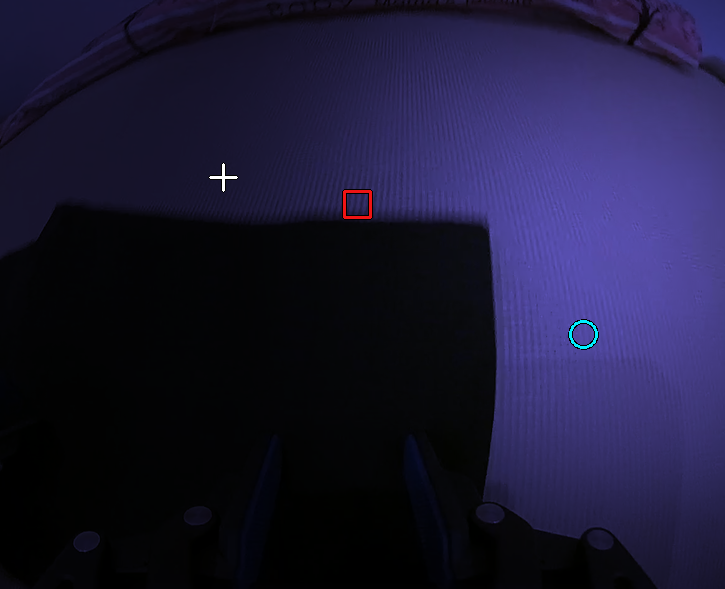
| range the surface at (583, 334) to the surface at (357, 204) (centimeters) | 11.9 |
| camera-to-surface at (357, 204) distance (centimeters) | 18.5 |
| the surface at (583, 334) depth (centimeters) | 13.6 |
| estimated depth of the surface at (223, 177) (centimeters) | 21.2 |
